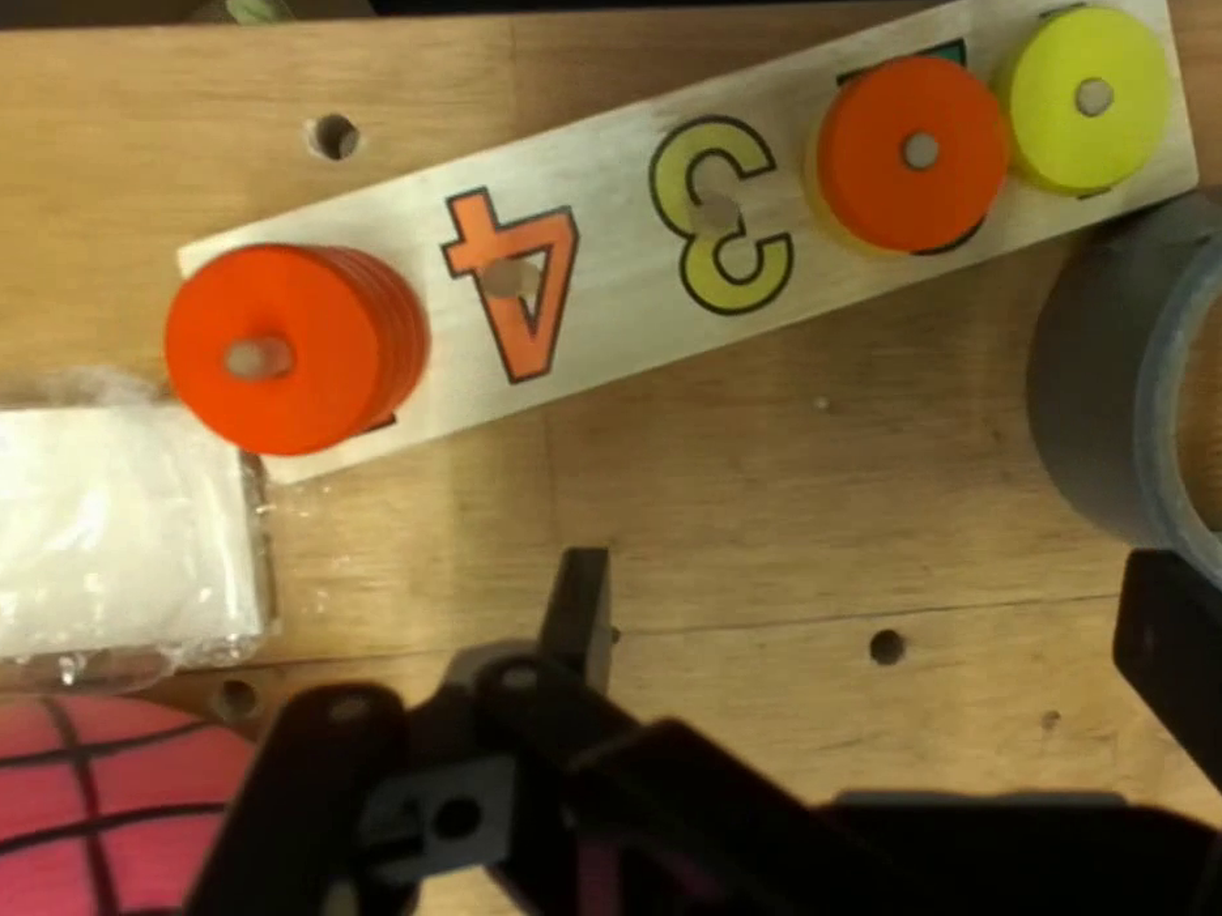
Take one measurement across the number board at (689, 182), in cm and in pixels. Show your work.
True size ≈ 5.2 cm
Endpoints: (662, 97), (739, 339)
Size in the image = sqrt((739 - 662)^2 + (339 - 97)^2) = 254 px
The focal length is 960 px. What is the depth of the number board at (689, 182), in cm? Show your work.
Distance = focal length * true size / size in the image = 960 * 5.2 / 254 = 19.7 cm
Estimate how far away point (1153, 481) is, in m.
0.19
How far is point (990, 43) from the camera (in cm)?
19.7
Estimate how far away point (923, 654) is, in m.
0.24
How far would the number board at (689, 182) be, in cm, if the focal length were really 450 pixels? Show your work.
Distance = focal length * true size / size in the image = 450 * 5.2 / 254 = 9.2 cm
